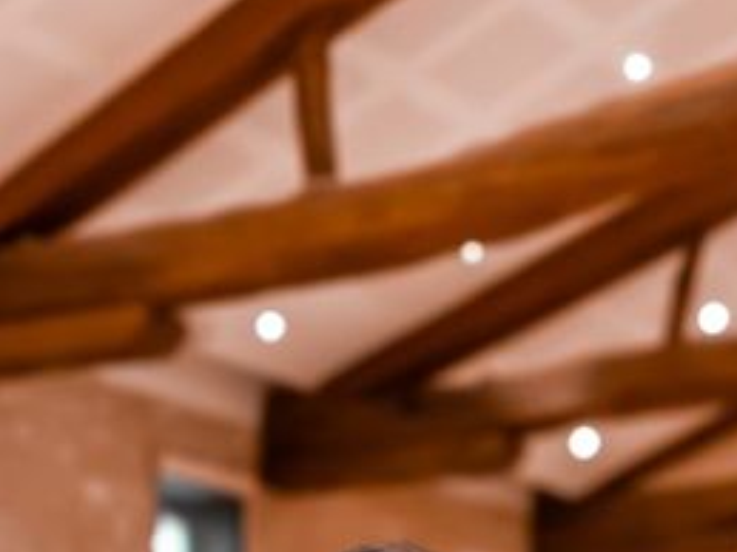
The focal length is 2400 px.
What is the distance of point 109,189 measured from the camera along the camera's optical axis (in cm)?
925

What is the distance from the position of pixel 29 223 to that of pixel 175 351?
0.88 metres

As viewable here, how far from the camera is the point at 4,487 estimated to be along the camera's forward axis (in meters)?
9.69

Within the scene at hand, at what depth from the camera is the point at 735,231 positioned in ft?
37.2

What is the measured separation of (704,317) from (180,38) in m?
3.77

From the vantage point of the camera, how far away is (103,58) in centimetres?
864

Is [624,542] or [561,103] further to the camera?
[624,542]

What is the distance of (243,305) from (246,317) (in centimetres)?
17

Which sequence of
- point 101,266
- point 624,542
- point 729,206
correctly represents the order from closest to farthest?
point 101,266 → point 729,206 → point 624,542

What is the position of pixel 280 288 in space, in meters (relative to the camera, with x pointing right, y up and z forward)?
(-0.30, -0.04, 8.28)

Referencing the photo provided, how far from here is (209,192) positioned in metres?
9.43

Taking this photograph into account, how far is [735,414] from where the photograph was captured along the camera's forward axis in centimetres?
1374

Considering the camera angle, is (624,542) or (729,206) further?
(624,542)

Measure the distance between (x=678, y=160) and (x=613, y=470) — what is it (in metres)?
6.59

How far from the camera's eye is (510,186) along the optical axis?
7.77m

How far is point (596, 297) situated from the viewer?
11624 millimetres

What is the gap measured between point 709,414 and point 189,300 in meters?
5.93

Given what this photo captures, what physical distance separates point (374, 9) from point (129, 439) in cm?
266

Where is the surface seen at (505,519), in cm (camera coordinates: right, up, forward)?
(77, -138, 1361)

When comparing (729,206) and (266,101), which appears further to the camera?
(729,206)

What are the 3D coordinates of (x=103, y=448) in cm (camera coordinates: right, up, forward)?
(-115, -75, 1035)

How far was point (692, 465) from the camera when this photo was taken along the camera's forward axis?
1394 centimetres

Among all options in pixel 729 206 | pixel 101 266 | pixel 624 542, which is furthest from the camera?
pixel 624 542
